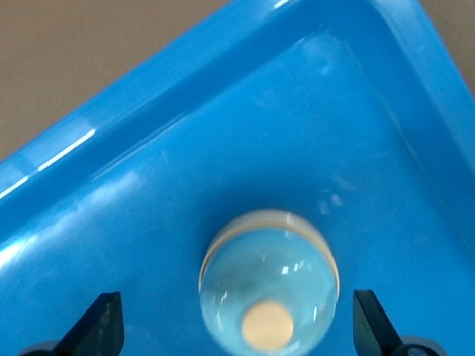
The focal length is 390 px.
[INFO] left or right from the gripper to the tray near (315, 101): right
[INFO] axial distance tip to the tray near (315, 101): 22 mm
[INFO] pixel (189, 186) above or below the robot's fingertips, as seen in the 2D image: above
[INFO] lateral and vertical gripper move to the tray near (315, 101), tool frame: right by 35 mm, up by 82 mm
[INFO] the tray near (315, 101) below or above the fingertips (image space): above
